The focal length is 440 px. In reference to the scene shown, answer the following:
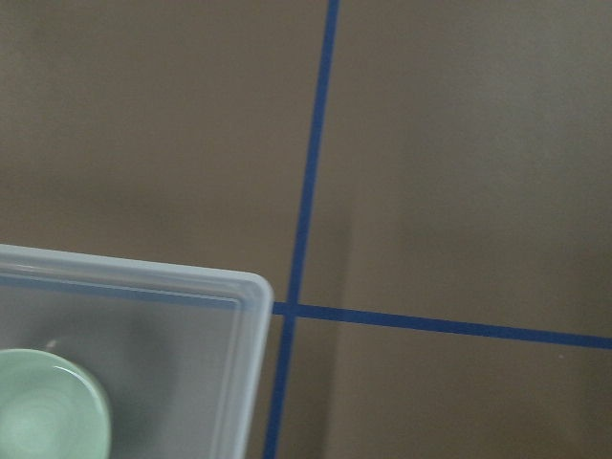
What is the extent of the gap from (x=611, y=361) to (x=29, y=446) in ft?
1.557

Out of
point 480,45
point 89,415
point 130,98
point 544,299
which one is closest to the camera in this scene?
point 89,415

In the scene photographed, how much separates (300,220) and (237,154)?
7.5cm

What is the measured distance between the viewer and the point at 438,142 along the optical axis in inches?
15.66

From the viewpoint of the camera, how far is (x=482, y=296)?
38.3 cm

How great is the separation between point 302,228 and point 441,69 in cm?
19.9

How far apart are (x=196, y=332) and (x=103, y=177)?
14.1 cm

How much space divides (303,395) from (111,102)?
278 mm

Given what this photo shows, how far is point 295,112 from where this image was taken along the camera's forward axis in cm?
38.0

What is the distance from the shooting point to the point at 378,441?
13.85 inches

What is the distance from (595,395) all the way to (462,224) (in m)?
0.189

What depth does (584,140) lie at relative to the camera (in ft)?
1.389

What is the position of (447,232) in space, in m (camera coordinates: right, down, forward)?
(0.122, 0.001, 0.387)

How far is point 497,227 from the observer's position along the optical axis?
1.296ft

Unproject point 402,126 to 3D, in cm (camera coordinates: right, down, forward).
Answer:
(8.5, -9.4, 39.5)

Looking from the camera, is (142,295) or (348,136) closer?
(142,295)

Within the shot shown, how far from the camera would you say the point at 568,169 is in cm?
41.6

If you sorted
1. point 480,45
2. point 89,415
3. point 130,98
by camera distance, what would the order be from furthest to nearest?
1. point 480,45
2. point 130,98
3. point 89,415

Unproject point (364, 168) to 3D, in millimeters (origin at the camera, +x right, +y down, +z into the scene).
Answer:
(50, -55, 383)

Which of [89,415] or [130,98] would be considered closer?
[89,415]

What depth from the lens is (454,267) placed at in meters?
0.383

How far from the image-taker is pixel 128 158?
352 mm

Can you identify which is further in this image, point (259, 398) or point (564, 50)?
point (564, 50)
